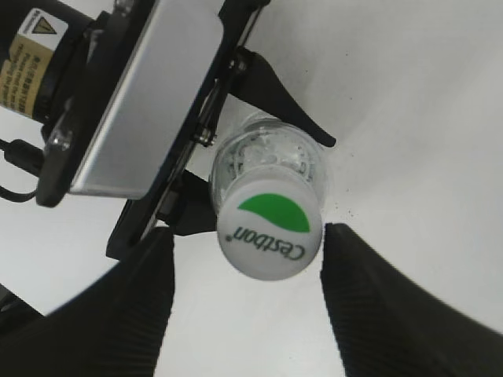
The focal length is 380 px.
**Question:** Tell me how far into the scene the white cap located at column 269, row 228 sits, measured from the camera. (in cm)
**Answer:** Maybe 11 centimeters.

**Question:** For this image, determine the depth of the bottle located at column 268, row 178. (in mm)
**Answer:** Depth: 113 millimeters.

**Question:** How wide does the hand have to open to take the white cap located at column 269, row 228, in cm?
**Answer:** Looks like 3 centimeters.

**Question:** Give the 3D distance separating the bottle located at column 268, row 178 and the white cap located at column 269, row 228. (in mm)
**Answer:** My estimate is 14 millimeters.

